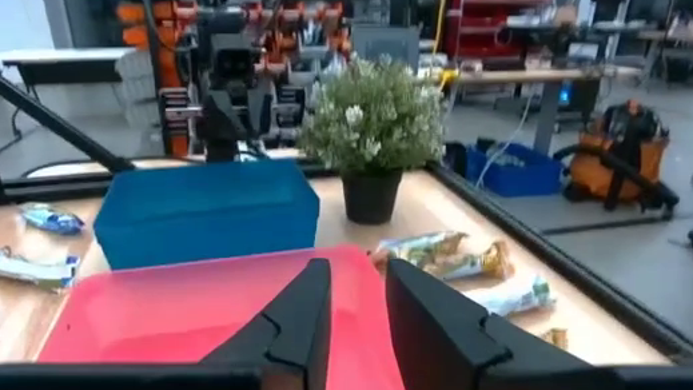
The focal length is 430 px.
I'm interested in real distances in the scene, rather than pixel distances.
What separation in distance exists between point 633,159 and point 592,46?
1184 mm

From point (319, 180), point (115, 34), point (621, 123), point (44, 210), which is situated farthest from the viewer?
point (115, 34)

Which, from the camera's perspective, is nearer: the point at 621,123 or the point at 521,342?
the point at 521,342

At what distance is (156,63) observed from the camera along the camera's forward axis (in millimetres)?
2470

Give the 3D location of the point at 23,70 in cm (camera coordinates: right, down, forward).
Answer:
(-260.7, -100.9, 330.0)

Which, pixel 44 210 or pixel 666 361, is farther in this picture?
pixel 44 210

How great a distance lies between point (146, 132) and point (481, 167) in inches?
89.86

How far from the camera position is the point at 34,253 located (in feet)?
1.648

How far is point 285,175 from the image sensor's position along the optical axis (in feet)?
2.060

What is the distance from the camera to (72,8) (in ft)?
12.538

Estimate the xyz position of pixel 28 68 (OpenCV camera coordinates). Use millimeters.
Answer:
(-2568, -1022, 3310)

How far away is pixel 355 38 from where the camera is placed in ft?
7.524

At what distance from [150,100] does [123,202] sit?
239.5 cm

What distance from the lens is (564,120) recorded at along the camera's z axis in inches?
154.16

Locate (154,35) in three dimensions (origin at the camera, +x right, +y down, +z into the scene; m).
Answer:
(-1.105, -0.917, 2.414)

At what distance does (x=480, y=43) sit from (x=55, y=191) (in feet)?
11.181

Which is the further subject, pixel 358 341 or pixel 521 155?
pixel 521 155

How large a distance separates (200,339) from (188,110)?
0.285m

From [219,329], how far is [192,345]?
29 mm

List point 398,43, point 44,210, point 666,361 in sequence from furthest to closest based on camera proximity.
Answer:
point 398,43 → point 44,210 → point 666,361

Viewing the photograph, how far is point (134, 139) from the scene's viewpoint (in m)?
2.897

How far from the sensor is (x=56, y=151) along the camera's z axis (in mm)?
3062

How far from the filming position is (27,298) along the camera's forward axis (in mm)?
421
